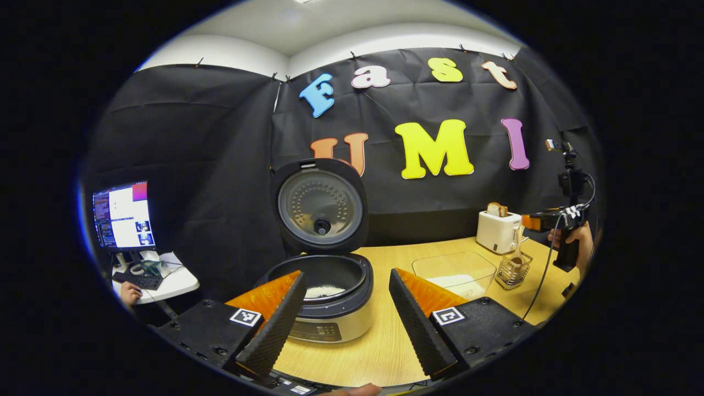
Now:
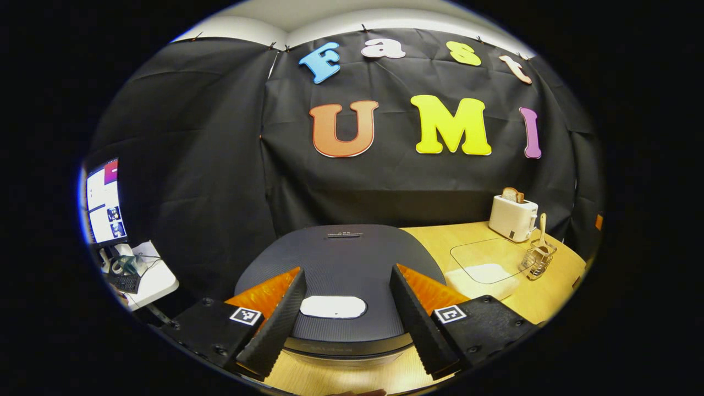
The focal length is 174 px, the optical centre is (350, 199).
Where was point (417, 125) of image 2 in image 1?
[401, 152]
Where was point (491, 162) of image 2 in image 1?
[475, 179]
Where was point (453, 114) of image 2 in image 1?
[434, 139]
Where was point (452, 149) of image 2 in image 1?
[435, 173]
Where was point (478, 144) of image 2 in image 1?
[459, 164]
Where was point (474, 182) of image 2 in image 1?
[457, 201]
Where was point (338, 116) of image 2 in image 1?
[334, 150]
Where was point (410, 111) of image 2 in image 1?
[395, 140]
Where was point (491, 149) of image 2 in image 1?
[473, 168]
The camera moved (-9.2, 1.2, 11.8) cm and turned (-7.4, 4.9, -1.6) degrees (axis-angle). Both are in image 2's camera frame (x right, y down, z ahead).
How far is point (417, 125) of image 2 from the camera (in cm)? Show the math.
Match in image 1: (401, 152)
Lens distortion: too large to triangulate
Depth ≈ 61.2 cm
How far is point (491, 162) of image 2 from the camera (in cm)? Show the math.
Match in image 1: (475, 179)
Lens distortion: too large to triangulate
Depth ≈ 54.0 cm
